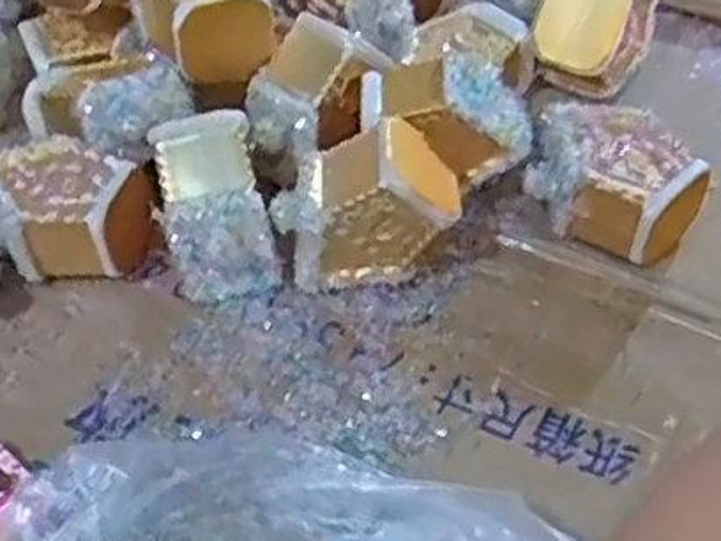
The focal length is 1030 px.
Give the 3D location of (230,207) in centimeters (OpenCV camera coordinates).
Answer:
(-5.9, -2.8, 47.7)

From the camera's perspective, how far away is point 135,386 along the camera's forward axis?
0.481 m

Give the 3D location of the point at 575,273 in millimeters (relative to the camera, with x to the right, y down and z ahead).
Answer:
(107, 2, 513)

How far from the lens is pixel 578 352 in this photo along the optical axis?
47.8 cm

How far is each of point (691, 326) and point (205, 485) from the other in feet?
0.779

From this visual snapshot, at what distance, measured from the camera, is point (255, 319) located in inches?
19.83

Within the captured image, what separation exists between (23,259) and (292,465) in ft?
0.586

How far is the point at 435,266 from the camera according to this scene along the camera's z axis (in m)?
0.518

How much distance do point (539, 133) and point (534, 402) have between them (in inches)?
5.61

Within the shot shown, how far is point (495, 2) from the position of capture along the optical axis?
0.589 m

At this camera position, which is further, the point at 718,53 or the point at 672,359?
the point at 718,53

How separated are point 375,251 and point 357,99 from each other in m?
0.086

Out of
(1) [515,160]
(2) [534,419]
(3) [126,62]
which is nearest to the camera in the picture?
(2) [534,419]

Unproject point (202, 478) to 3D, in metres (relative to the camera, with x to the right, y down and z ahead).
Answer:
(-0.068, 0.089, 0.435)

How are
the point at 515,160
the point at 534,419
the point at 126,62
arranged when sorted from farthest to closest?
the point at 126,62, the point at 515,160, the point at 534,419

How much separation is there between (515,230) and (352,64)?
0.118m

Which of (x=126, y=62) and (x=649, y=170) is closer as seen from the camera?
(x=649, y=170)

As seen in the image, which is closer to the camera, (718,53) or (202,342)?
(202,342)

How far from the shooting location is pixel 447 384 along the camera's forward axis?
471 mm

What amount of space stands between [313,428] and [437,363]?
0.222ft

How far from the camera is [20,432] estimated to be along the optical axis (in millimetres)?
469

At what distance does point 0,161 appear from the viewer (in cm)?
52.5

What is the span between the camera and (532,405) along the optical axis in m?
0.461
